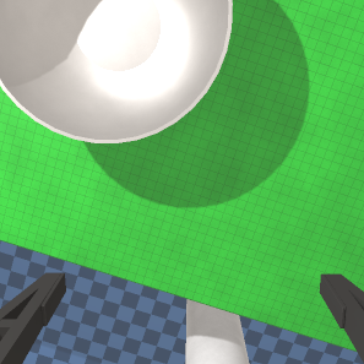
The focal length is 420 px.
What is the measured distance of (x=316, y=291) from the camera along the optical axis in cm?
44.3

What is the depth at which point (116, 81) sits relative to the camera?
0.39 meters

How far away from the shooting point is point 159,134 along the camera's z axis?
1.341ft

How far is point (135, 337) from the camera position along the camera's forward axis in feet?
5.00

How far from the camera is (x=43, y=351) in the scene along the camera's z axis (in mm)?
1544

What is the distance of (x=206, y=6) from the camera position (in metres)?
0.35

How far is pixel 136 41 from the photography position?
38.5 cm
